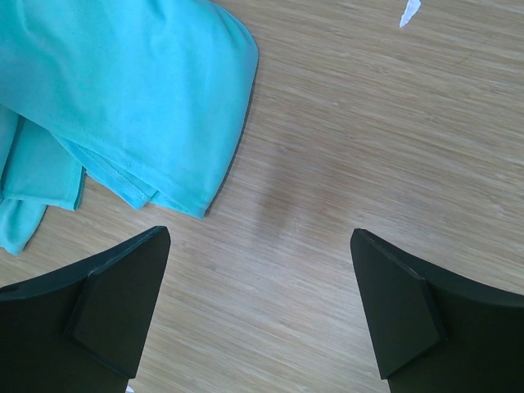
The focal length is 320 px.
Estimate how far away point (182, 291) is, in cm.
30.3
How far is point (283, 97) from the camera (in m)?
0.28
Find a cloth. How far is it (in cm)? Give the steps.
Location: (135, 88)
Opposite edges: (8, 108), (246, 108)
Size in pixels = 246 − 8 = 238 px
Physical size ≈ 20.2 cm
Distance from the camera = focal length × physical size ÷ size in pixels = 320 × 20.2 ÷ 238 = 27.2 cm
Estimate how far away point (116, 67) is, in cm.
27.3
